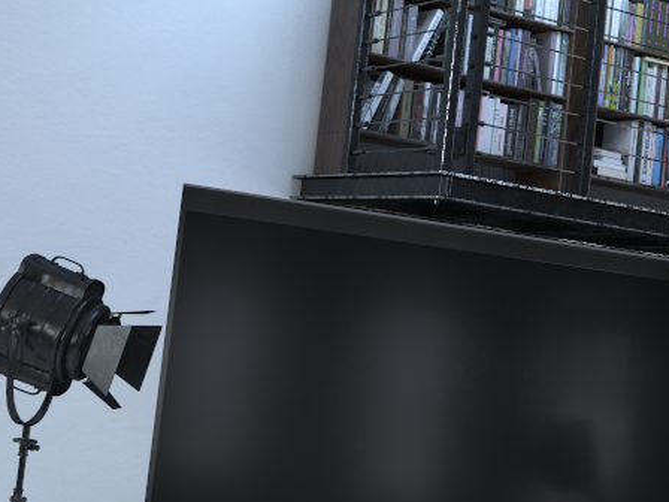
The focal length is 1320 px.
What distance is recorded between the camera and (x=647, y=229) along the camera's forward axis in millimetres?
4927

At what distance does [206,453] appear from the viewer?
5125 millimetres

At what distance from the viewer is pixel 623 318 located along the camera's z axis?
6311mm

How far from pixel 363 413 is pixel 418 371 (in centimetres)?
32

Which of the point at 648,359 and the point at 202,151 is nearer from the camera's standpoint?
the point at 202,151

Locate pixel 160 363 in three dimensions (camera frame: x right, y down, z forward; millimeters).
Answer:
(-640, 413, 4875)

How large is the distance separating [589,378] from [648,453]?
55cm

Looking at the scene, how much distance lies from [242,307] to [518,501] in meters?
1.69

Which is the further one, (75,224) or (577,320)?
(577,320)

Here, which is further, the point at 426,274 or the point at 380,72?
the point at 426,274

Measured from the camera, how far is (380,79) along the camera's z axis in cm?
506

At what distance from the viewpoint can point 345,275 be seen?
5.45 meters

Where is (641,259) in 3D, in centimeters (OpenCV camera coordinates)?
(146, 4, 636)

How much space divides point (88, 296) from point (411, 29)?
1866 mm

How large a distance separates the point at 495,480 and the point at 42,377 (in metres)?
2.63

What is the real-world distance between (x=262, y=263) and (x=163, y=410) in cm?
69

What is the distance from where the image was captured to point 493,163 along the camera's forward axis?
5.56m

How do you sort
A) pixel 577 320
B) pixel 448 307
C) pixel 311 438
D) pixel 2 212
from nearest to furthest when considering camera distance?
pixel 2 212, pixel 311 438, pixel 448 307, pixel 577 320

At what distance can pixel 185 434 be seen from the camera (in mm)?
5073

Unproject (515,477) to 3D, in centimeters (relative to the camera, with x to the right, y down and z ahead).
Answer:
(81, 101, 598)

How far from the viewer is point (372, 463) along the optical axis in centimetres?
555

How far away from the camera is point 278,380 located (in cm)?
529

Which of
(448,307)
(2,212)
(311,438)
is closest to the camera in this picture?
(2,212)
